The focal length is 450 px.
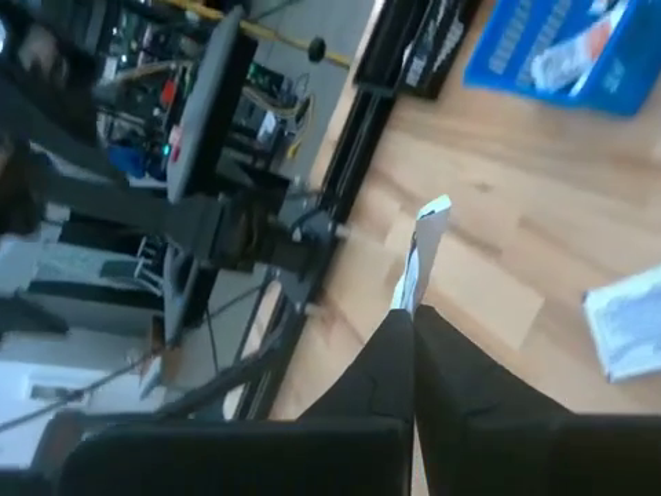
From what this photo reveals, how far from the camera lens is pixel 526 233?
29.5 cm

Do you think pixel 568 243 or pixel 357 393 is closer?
pixel 357 393

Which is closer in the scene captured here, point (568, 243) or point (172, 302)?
point (568, 243)

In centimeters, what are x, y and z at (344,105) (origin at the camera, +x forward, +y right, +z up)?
(64.3, 2.2, 20.5)

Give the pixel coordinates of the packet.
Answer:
(423, 226)

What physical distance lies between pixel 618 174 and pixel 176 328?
1.011 m

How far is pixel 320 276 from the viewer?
55.1cm

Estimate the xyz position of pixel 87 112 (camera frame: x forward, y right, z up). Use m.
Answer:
(0.240, -0.125, 0.070)

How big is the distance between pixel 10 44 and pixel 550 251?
0.308m

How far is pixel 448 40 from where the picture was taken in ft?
1.357

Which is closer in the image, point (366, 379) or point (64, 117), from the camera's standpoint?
point (366, 379)

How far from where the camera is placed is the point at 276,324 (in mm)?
620

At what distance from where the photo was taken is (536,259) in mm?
283

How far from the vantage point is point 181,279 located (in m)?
1.063

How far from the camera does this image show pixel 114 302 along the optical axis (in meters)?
4.840

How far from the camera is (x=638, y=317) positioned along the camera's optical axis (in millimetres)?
216

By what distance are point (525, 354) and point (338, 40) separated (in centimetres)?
341.9

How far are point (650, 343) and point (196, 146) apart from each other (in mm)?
927
